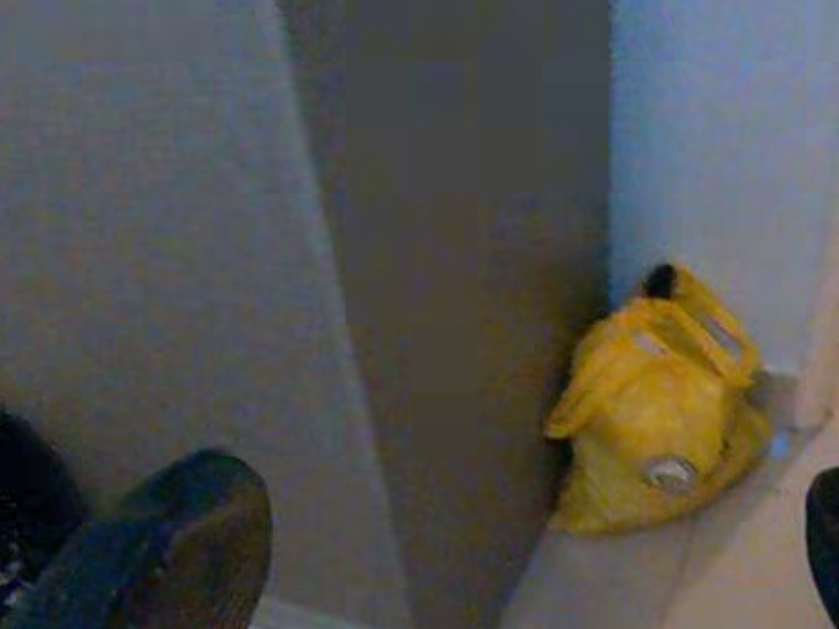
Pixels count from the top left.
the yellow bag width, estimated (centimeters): 27.7
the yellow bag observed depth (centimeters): 90.7
